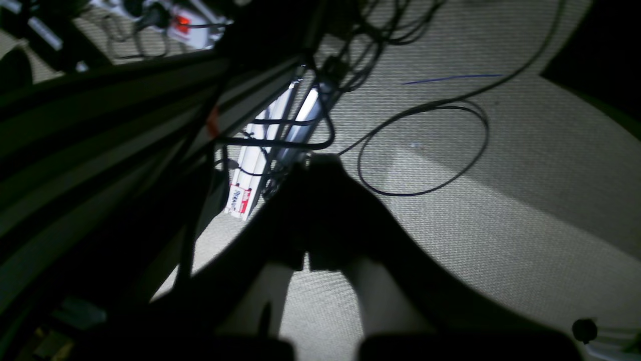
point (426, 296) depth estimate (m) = 0.054
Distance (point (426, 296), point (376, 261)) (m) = 0.016
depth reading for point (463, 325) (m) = 0.047
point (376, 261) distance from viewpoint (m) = 0.068
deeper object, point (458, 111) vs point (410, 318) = point (458, 111)
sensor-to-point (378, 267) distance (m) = 0.067
